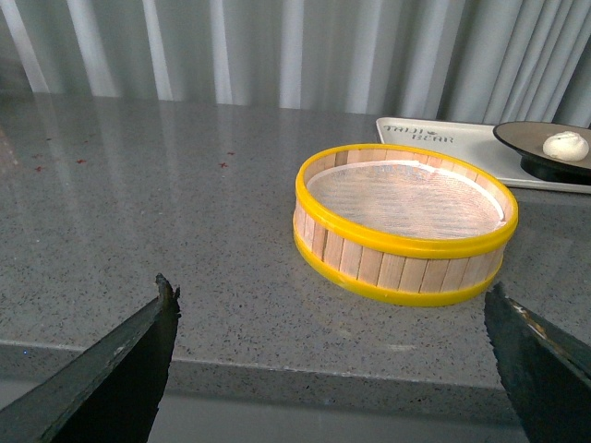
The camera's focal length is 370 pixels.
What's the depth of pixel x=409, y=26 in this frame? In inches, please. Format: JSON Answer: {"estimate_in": 28.7}
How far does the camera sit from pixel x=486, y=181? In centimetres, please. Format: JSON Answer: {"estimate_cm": 40.4}
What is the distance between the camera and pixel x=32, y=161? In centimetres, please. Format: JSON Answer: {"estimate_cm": 53.6}
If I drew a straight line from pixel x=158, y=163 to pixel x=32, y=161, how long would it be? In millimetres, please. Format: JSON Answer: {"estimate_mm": 182}
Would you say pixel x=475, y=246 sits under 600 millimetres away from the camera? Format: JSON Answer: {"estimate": true}
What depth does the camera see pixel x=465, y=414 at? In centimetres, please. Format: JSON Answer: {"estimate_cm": 26.3}
